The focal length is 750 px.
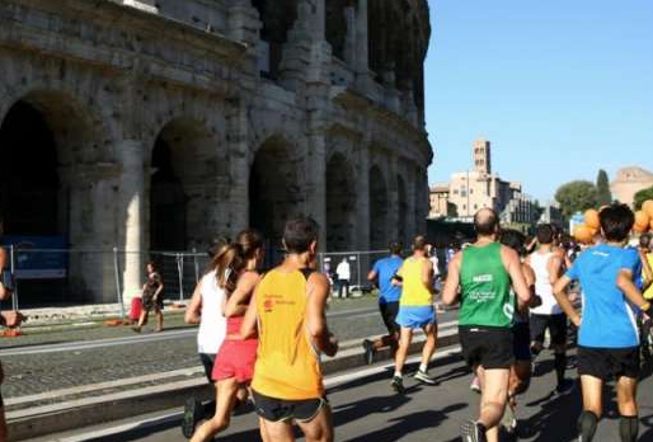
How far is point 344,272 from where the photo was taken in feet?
80.9

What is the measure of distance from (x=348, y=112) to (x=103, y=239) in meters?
11.8

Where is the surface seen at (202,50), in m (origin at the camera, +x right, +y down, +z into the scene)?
(-3.24, -4.46, 19.70)

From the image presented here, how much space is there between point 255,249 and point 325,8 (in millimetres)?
24488

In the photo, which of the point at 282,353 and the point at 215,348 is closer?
the point at 282,353

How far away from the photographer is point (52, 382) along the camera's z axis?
856 centimetres

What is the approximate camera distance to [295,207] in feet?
81.2

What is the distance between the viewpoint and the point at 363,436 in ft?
21.9

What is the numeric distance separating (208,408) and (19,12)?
492 inches

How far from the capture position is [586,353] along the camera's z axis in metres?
5.34

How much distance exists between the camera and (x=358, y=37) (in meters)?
29.1

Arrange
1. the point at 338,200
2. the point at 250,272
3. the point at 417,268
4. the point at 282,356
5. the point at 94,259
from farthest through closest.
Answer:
the point at 338,200
the point at 94,259
the point at 417,268
the point at 250,272
the point at 282,356

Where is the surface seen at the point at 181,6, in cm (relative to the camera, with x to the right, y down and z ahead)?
(-384, -563, 1988)

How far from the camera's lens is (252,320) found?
497 centimetres

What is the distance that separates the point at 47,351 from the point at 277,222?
46.2 ft

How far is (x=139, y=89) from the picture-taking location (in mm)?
18211

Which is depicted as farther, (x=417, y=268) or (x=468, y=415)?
(x=417, y=268)

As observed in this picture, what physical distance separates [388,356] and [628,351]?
22.4ft

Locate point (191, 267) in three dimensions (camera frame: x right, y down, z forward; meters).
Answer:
(-3.59, 1.23, 19.82)

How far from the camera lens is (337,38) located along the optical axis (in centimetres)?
2896

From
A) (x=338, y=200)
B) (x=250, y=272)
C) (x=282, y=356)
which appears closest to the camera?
(x=282, y=356)

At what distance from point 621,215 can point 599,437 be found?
7.38 feet

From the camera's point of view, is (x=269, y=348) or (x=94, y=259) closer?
(x=269, y=348)
